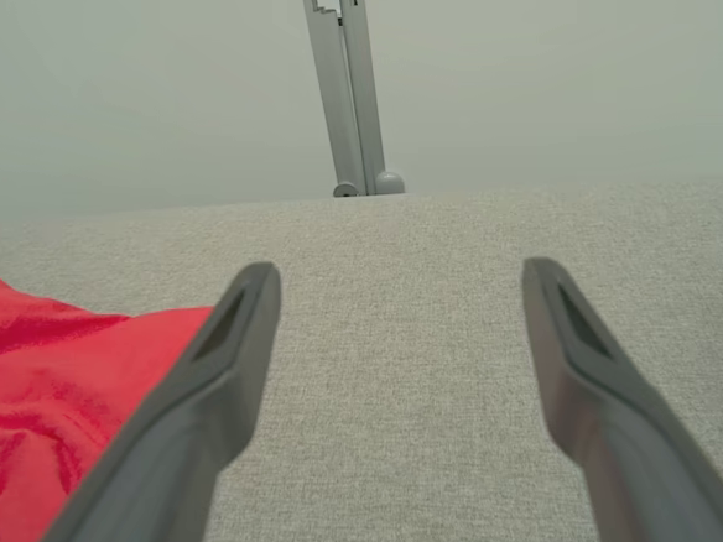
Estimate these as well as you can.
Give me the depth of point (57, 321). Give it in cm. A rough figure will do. 36 cm
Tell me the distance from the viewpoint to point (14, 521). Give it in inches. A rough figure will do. 10 in
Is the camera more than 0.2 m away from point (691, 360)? yes
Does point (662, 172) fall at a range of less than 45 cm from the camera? no
